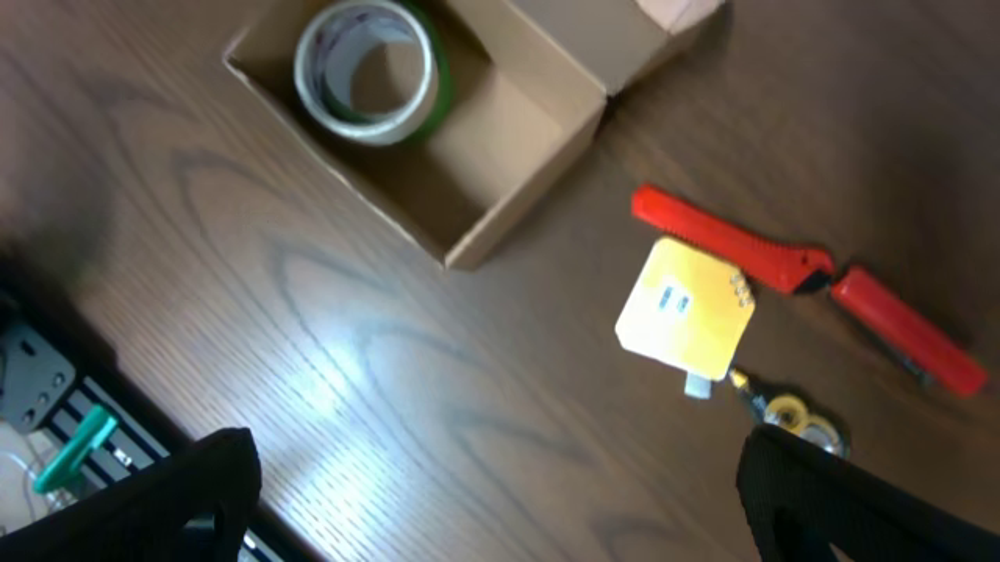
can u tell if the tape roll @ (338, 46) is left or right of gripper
My answer: left.
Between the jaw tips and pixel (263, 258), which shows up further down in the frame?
The jaw tips are further down in the frame.
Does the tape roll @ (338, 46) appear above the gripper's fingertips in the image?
Yes.
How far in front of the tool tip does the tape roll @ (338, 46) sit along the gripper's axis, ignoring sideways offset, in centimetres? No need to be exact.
31 cm ahead.
